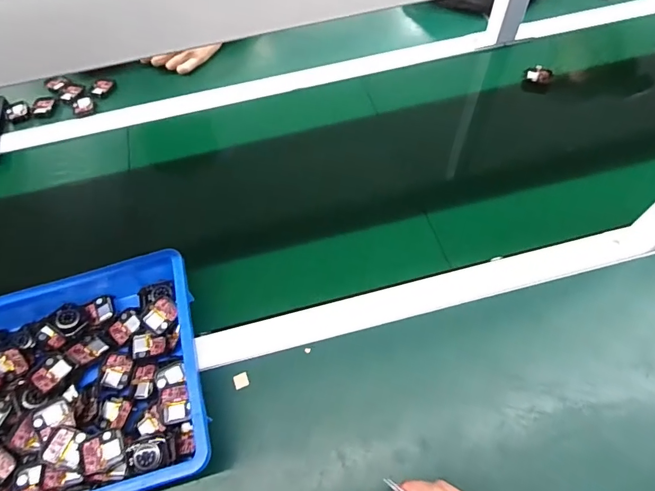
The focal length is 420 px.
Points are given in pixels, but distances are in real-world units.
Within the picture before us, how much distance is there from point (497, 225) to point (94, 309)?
55.6cm

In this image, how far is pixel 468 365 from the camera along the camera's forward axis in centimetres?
48.3

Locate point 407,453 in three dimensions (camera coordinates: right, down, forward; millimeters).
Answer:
(83, 216, 438)

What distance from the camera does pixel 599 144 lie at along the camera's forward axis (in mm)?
1181

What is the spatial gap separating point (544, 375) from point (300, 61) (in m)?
0.775

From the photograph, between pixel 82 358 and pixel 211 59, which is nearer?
pixel 82 358

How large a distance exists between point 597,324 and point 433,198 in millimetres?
634

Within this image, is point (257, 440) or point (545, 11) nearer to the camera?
point (257, 440)

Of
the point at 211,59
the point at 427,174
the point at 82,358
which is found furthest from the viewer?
the point at 427,174

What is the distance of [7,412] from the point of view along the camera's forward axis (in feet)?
1.478

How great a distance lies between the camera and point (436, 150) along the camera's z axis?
1.071 meters

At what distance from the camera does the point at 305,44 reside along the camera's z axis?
2.987 feet

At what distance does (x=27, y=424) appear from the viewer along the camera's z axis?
0.437 metres

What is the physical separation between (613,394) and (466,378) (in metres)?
0.157

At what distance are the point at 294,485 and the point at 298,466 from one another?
0.68 inches

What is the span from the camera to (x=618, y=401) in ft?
1.494

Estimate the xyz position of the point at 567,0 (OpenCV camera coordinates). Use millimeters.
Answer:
(474, -484, 831)

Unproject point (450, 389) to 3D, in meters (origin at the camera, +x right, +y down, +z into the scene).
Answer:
(0.137, 0.160, 0.468)

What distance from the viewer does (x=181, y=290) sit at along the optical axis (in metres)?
0.482

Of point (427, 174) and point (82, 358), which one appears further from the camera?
point (427, 174)

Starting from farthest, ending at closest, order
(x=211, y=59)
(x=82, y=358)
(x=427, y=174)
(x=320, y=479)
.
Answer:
(x=427, y=174)
(x=211, y=59)
(x=82, y=358)
(x=320, y=479)

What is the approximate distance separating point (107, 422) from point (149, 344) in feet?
0.297

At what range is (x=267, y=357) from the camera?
1.631ft
